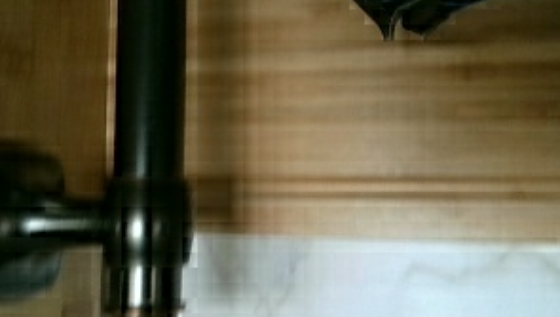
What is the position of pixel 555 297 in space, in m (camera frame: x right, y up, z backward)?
(0.102, -0.052, -0.219)

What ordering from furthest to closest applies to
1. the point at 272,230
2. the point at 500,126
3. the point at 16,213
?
the point at 272,230 > the point at 500,126 > the point at 16,213

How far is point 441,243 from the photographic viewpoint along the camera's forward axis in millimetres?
231

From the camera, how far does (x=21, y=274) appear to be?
185 mm

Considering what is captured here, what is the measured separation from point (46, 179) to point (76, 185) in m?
0.035

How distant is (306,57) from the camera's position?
23.4 centimetres

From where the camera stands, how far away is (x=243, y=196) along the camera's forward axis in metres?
0.241

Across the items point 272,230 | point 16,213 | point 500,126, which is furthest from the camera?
point 272,230

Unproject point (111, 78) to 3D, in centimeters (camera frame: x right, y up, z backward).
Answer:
(-7.3, 3.5, -25.5)

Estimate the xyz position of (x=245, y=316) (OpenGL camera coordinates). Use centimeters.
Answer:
(-1.4, -6.7, -25.2)

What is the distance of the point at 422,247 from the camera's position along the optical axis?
23.3cm

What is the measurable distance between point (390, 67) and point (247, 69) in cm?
5.8

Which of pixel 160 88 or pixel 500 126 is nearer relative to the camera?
pixel 160 88

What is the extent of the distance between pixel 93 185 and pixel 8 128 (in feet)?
0.177

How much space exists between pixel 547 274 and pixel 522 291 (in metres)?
0.011

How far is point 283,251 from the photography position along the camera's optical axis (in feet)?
0.813

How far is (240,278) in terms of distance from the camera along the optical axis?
0.829 feet

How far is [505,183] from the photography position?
21.0 cm

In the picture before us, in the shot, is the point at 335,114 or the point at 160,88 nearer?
the point at 160,88

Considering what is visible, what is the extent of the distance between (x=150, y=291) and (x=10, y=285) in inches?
1.79

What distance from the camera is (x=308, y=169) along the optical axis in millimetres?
232

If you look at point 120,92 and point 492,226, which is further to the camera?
point 492,226

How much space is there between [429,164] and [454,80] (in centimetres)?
3.3
